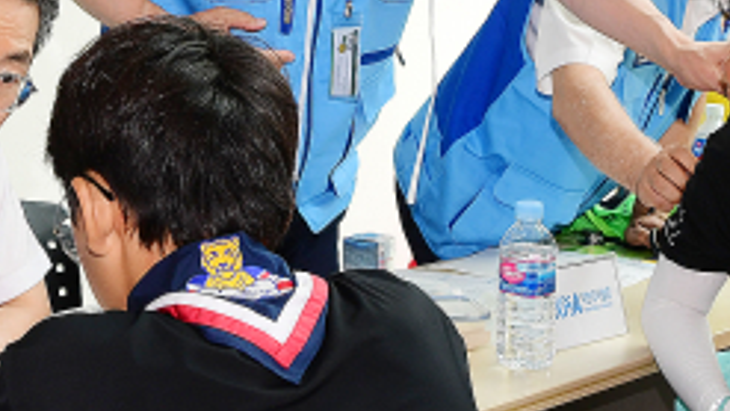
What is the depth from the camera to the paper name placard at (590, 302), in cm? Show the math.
Edge pixels: (564, 253), (564, 350)
Physical size parallel to the image plane ~ 13.7 cm
Apparent size = 350 - 253 = 97 px
Focal length ~ 1470 px
Distance = focal length * physical size / apparent size = 1470 * 13.7 / 97 = 207.6 cm
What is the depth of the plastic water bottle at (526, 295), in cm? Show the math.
Edge pixels: (529, 199), (525, 369)
Physical size parallel to the image plane ~ 22.5 cm
Apparent size = sqrt((529 - 525)**2 + (369 - 199)**2) = 170 px
Distance = focal length * physical size / apparent size = 1470 * 22.5 / 170 = 194.6 cm
